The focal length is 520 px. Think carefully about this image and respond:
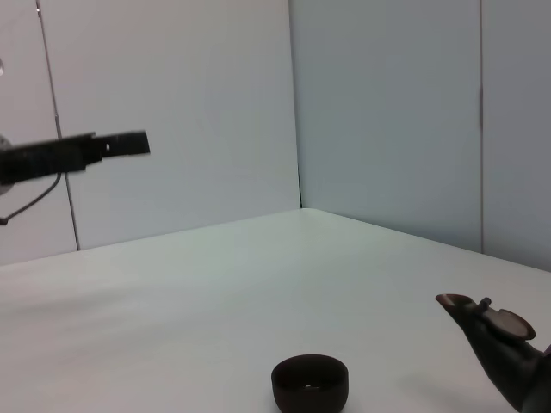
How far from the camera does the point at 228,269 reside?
65.8 cm

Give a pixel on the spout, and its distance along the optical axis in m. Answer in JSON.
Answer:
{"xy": [485, 319], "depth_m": 0.272}

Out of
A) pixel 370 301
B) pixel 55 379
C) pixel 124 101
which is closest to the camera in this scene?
pixel 55 379

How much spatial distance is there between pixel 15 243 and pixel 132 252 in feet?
0.539

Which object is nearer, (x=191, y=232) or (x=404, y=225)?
(x=404, y=225)

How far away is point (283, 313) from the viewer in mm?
513

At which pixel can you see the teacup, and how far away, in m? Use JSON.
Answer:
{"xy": [311, 384], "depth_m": 0.364}

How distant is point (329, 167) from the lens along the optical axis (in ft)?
2.977

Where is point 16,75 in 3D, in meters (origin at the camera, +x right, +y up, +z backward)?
(-0.359, 0.180, -0.714)

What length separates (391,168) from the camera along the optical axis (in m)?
0.782

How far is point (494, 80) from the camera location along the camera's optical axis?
61.2cm

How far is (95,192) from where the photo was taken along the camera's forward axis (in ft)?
2.597

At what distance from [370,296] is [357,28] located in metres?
0.436

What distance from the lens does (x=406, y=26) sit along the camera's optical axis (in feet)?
2.318

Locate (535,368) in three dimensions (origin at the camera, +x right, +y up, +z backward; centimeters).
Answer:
(12.3, -7.8, -25.6)

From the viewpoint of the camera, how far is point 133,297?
585 mm

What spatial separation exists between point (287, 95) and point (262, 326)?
0.549 meters

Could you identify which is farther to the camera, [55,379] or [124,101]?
[124,101]

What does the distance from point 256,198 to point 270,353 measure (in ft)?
1.710
